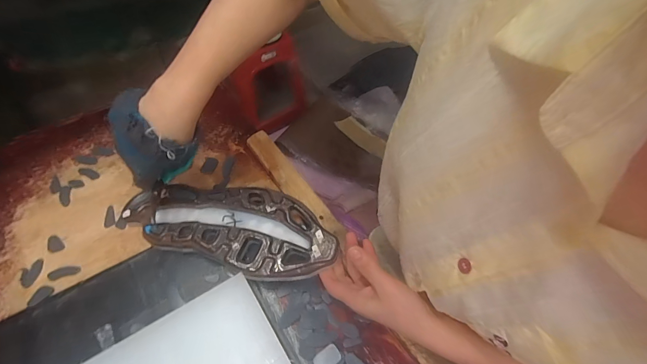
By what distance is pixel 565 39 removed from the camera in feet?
0.481

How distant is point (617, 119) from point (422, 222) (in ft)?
0.486

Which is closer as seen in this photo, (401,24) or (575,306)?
(575,306)

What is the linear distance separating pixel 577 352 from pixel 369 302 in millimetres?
176

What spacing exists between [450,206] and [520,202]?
49 mm

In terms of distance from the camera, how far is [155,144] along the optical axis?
31.6 cm

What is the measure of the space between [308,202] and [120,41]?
6.115 feet

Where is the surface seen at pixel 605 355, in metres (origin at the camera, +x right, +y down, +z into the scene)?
(0.164, 0.101, 0.201)

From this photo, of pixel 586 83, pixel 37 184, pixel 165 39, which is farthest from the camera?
pixel 165 39

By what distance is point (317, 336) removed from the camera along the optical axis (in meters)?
0.385

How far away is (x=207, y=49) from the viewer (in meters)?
0.313

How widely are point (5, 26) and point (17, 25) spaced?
0.045 metres

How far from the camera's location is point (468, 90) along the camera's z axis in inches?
8.33

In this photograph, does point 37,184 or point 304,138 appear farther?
point 304,138

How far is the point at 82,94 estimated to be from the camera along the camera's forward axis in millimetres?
1887

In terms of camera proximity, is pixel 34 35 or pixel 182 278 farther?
pixel 34 35

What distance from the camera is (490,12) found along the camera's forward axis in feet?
0.616

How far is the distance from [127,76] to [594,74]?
234.9cm

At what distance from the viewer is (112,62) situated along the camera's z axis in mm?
1839

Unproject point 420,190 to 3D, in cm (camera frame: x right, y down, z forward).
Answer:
(7.5, 0.6, 26.2)

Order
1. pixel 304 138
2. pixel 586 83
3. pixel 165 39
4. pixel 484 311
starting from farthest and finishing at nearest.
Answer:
pixel 165 39 → pixel 304 138 → pixel 484 311 → pixel 586 83

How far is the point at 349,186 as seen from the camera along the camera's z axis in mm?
1305

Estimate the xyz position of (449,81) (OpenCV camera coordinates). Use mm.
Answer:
(81, -65, 217)
